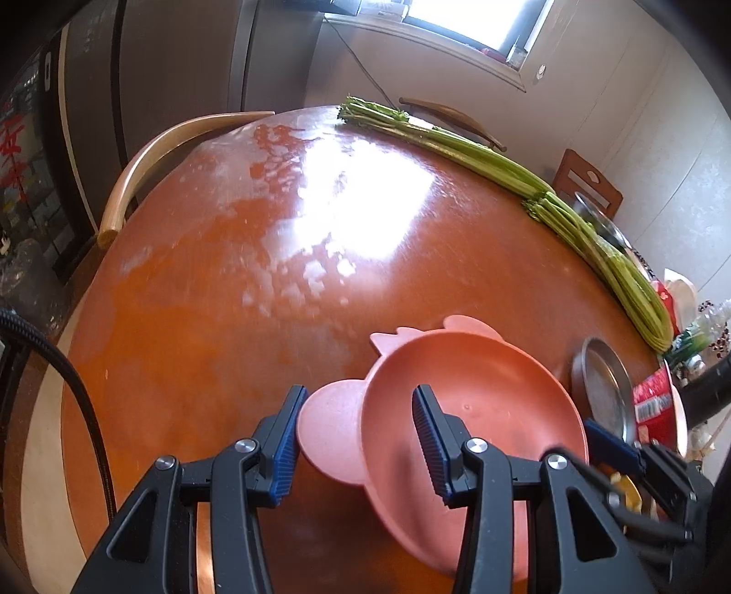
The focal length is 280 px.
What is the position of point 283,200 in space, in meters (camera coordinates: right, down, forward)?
(-0.071, -0.105, 0.227)

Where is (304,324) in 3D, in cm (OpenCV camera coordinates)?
(-3.5, 0.3, 16.8)

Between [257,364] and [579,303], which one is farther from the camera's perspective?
[579,303]

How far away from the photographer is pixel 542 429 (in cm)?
14.3

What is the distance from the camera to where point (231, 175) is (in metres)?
0.232

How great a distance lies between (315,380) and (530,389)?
0.138 meters

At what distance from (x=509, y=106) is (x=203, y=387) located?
141.3cm

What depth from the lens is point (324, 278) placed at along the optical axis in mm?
191

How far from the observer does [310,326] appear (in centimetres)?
16.8

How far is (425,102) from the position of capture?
0.910 metres

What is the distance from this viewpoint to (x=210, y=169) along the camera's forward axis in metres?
0.231

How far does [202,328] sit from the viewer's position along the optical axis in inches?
5.75

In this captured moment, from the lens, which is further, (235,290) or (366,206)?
(366,206)

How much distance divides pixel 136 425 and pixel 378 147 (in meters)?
0.418

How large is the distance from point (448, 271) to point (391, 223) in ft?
0.224

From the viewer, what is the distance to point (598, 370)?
225mm

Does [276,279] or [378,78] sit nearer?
[276,279]
